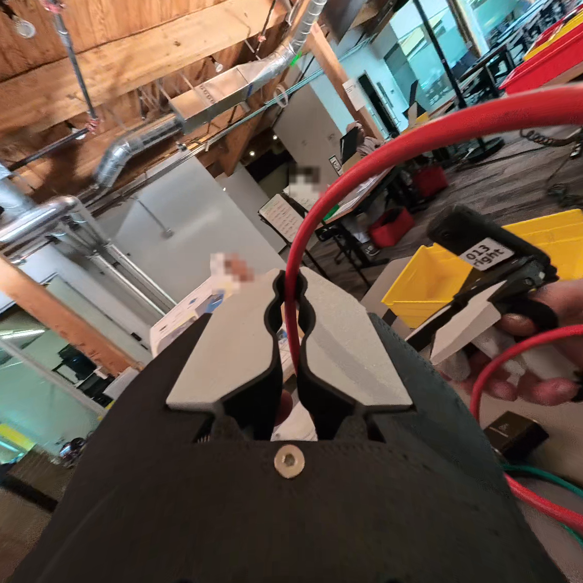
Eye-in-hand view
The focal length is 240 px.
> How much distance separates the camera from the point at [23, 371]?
3.688 metres
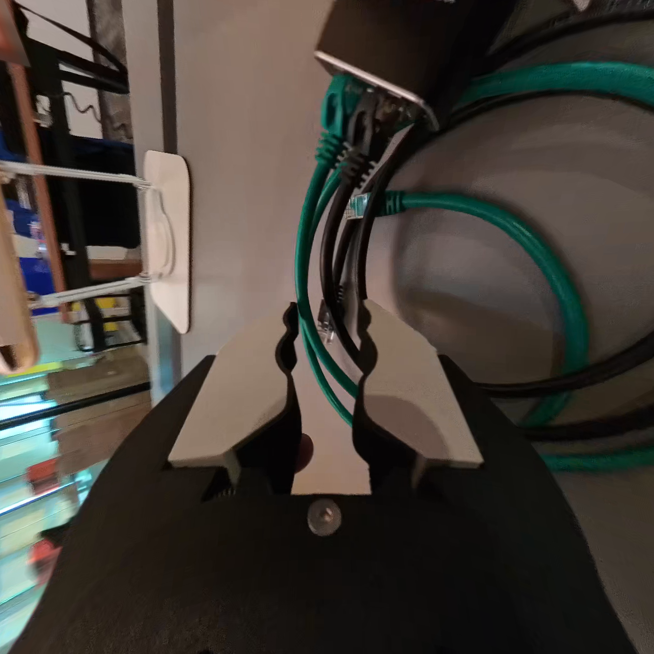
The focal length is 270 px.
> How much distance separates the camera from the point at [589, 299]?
0.099 metres
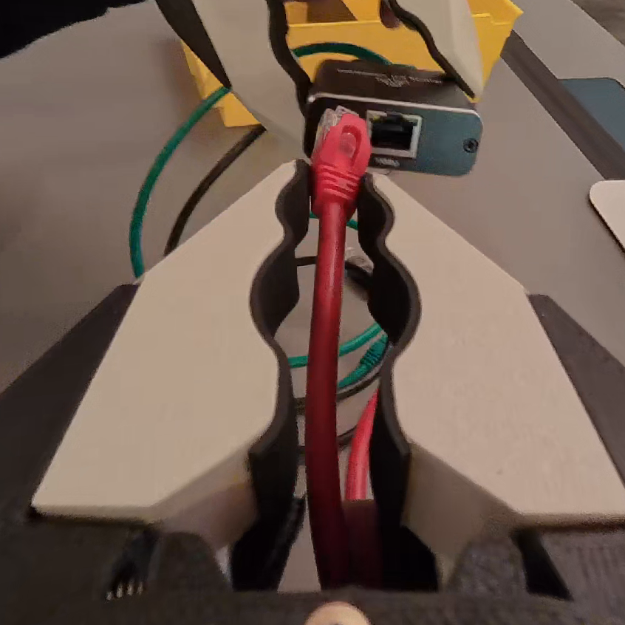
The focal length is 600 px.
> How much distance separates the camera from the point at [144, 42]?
0.615 metres
